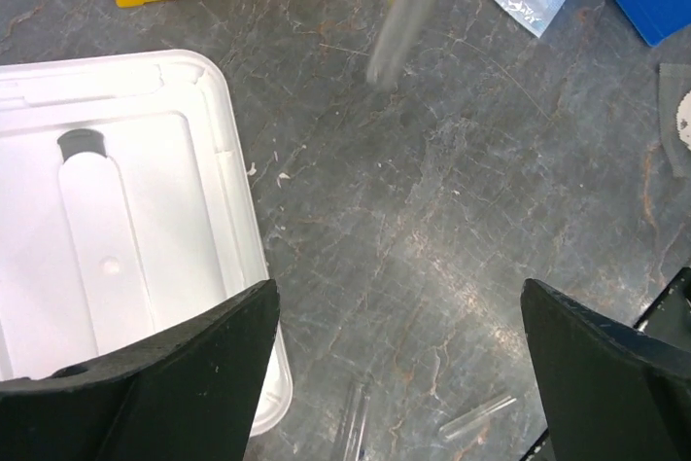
To bring the pale blue face mask at pixel (534, 18) within the gripper's grasp, should the gripper travel toward the camera image's right side?
[a] no
[b] yes

[b]

Of the right or left border of the picture, which does the white lid at pixel (124, 248) sit nearer to?
[a] left
[b] right

[a]

If every pixel's x is replaced by image width minus x, does the white lid at pixel (124, 248) then sit to the left or right of the pale blue face mask at pixel (534, 18)?
[a] left
[b] right

[b]

